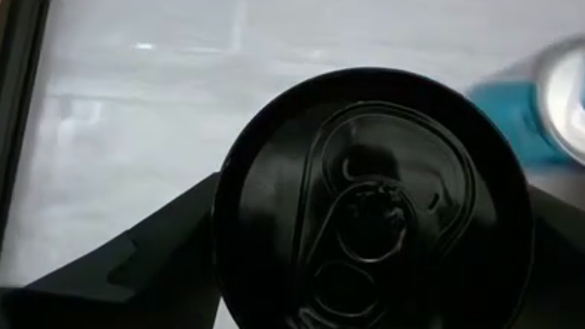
Operator: Are my finger tips less than 5cm off from the black-topped can at <370, 214>? True or false?
Robot: true
